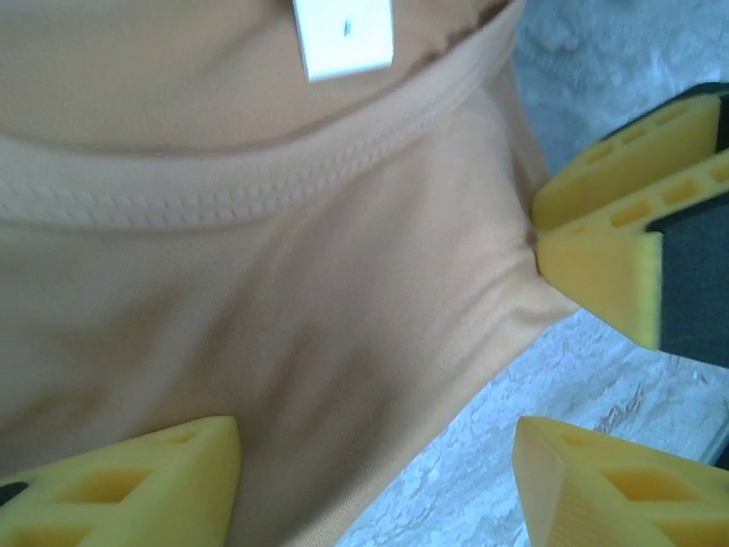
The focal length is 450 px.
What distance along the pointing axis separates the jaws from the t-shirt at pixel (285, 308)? 2.0 centimetres
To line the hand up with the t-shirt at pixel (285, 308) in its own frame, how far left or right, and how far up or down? 2.1 centimetres left, then 2.0 centimetres up
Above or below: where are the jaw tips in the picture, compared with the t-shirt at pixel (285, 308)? below
